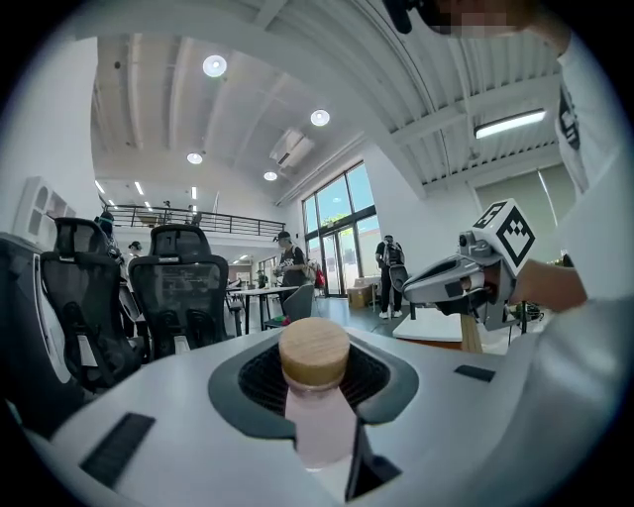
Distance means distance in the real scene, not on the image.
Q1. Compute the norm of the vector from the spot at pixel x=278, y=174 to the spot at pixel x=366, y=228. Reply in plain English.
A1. The vector from the spot at pixel x=278, y=174 to the spot at pixel x=366, y=228 has a length of 4.18 meters.

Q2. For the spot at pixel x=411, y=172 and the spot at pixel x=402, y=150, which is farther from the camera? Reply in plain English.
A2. Between the spot at pixel x=411, y=172 and the spot at pixel x=402, y=150, the more distant from the lens is the spot at pixel x=411, y=172.

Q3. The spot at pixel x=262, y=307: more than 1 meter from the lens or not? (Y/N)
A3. Y

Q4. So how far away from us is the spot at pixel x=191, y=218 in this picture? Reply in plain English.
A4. Looking through the camera, the spot at pixel x=191, y=218 is about 4.34 meters away.

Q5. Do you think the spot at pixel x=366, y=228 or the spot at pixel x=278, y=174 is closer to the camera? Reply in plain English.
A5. Comparing the spot at pixel x=366, y=228 with the spot at pixel x=278, y=174, the nearer to the camera is the spot at pixel x=366, y=228.

